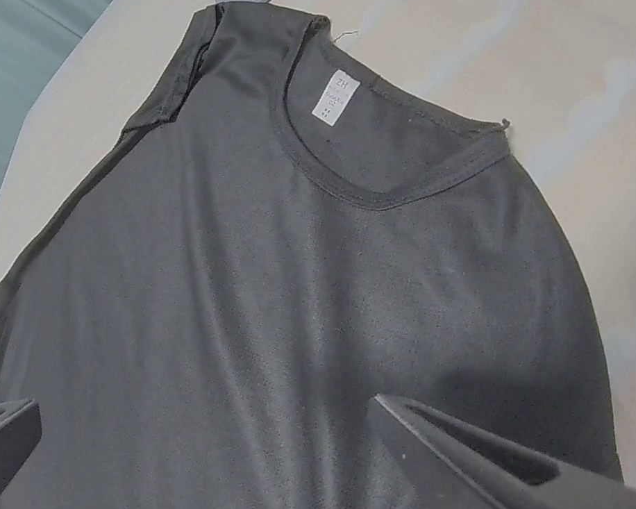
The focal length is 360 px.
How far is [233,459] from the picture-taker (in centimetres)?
16.5

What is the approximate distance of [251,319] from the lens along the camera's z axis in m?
0.192

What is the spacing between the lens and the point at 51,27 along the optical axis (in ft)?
3.508

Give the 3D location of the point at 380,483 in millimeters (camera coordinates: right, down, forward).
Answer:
(29, 88, 134)

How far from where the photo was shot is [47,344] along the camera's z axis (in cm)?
29.9

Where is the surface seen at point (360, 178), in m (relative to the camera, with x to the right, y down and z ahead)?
(0.023, -0.039, 0.190)

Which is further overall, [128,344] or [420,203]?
[128,344]

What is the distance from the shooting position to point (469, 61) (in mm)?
183

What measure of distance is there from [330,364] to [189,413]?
89 millimetres

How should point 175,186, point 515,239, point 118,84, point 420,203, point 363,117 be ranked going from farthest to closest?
1. point 118,84
2. point 175,186
3. point 363,117
4. point 420,203
5. point 515,239

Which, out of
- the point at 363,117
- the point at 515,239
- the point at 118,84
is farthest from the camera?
the point at 118,84

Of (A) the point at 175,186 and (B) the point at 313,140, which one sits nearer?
(B) the point at 313,140

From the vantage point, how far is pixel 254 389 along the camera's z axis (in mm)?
176

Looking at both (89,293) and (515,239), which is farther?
(89,293)

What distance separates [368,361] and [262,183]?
0.124m

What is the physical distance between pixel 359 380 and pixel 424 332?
34 millimetres

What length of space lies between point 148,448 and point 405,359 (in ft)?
0.529

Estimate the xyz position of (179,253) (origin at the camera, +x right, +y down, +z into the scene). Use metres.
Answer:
(-0.096, 0.000, 0.240)

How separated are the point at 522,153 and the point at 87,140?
0.540m

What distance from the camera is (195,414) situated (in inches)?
7.29

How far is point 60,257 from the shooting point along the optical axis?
1.159ft

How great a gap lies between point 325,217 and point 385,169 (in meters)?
0.038

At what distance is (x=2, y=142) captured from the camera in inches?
54.96
